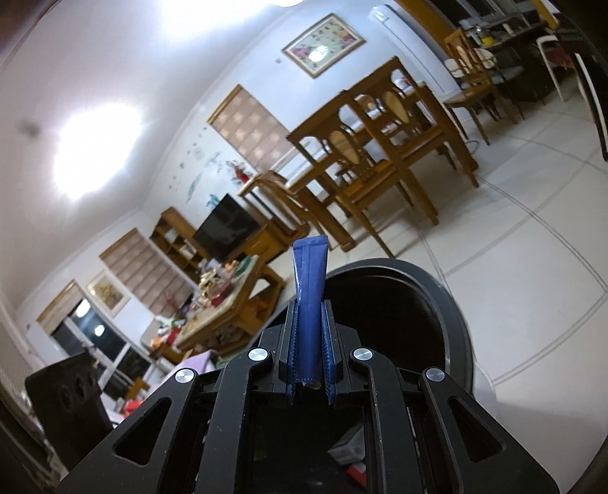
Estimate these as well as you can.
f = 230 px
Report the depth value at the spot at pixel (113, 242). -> It's 3.35 meters away.
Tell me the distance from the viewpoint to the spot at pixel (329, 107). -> Approximately 1.06 meters.
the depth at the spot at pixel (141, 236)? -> 3.92 meters, roughly.
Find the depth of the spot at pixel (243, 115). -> I'd estimate 2.99 meters.
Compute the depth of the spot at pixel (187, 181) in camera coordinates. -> Its depth is about 3.68 meters.
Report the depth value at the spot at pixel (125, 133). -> 2.08 meters.
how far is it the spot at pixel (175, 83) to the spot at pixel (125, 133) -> ~0.92 meters
